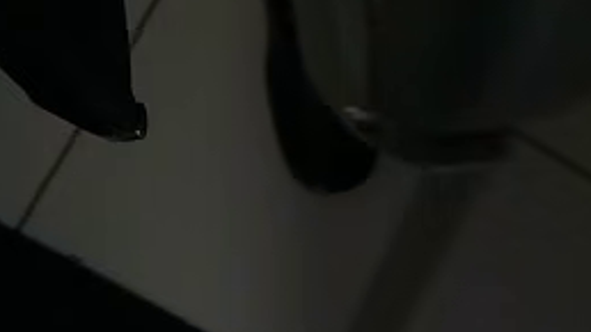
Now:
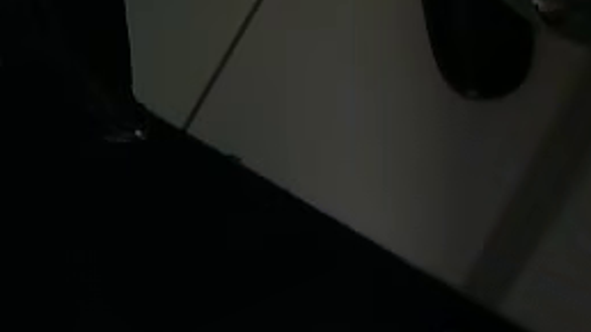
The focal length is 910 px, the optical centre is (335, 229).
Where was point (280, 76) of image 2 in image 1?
[123, 172]
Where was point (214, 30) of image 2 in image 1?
[51, 125]
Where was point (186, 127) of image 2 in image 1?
[20, 227]
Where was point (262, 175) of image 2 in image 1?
[105, 276]
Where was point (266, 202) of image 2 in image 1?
[111, 305]
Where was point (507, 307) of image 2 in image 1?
out of view
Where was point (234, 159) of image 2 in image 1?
[74, 260]
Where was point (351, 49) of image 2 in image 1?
[198, 143]
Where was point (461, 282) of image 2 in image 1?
out of view
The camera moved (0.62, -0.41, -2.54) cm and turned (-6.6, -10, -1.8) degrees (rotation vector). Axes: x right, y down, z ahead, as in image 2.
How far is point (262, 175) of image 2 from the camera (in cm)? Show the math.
Same point in image 1: (105, 276)
Lens distortion: small
With the camera's turn undone = (105, 276) rotated by (6.6, 10, 1.8) degrees = (269, 166)
Parallax in y = 166 - 175 = -9 px, too small to triangulate
Depth by eye ≈ 63.9 cm
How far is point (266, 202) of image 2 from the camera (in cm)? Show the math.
Same point in image 1: (111, 305)
Lens distortion: small
With the camera's turn undone = (111, 305) rotated by (6.6, 10, 1.8) degrees = (274, 195)
Parallax in x = 274 - 266 = 8 px, too small to triangulate
Depth by eye ≈ 61.0 cm
